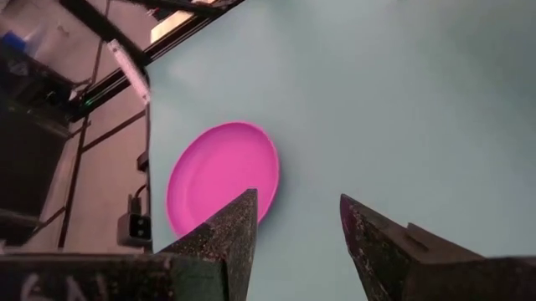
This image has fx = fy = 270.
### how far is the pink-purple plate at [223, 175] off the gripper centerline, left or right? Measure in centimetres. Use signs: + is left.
8.4

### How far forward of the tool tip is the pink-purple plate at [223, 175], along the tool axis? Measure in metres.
0.290

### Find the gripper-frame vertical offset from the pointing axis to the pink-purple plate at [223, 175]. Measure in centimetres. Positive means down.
12.8

